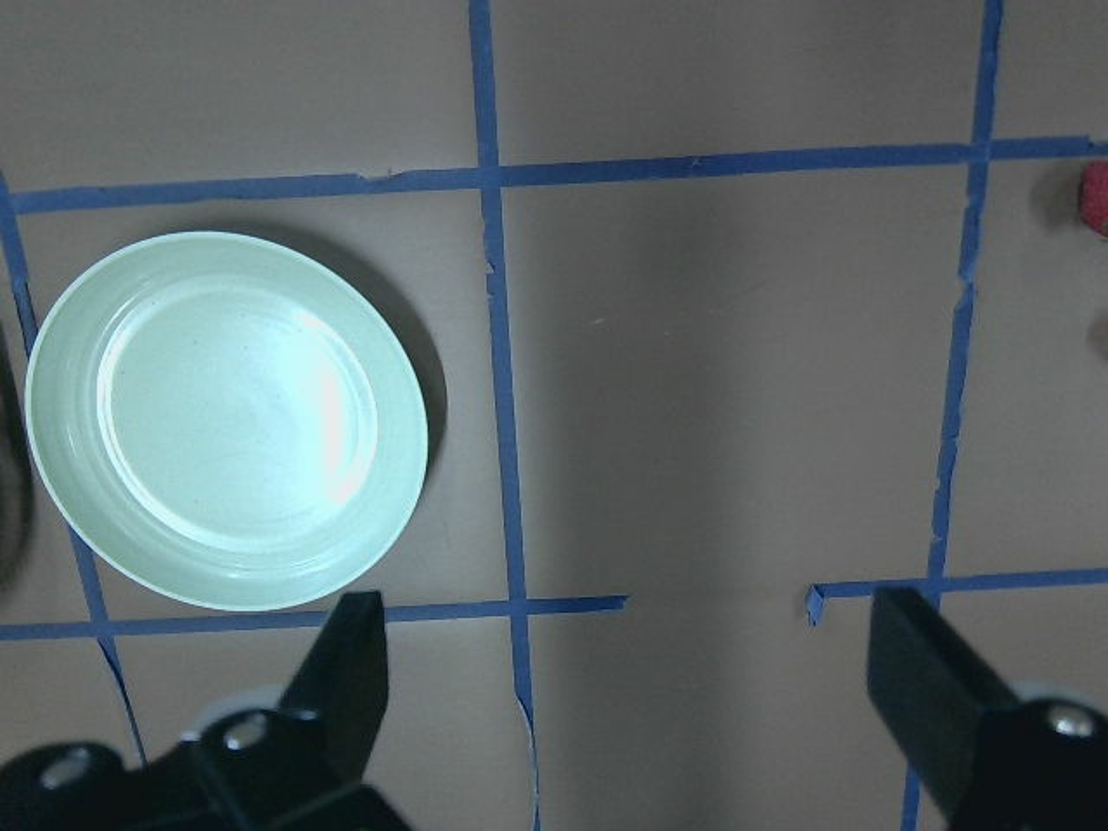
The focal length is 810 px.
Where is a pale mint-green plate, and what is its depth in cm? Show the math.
Location: (229, 419)
Opposite edges: (81, 277), (370, 565)
Size in pixels = √((370 - 81)² + (565 - 277)²) = 408 px
Actual size ≈ 19.7 cm
Depth = focal length · actual size / size in pixels = 810 · 19.7 / 408 = 39.1 cm
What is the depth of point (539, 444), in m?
0.434
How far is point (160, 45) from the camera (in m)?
0.373
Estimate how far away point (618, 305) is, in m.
0.412
